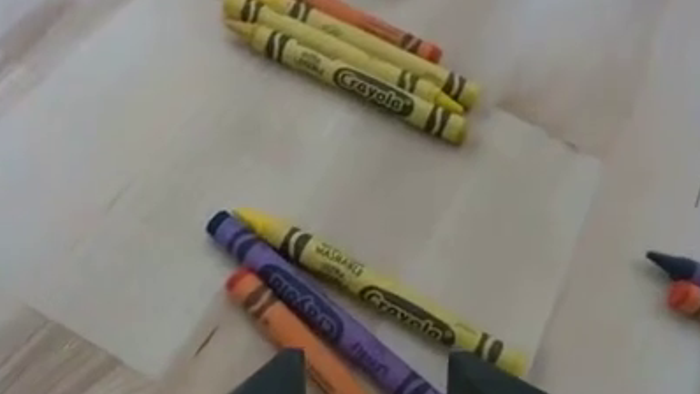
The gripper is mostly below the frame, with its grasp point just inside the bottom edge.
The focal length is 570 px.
Question: What's the depth to the purple crayon at <331, 322>? Roughly is fine.
Answer: 15 centimeters.

Question: Sideways, where's the purple crayon at <331, 322> compared to the fingertips? Roughly is fine.
Answer: Left by 1 centimeter.

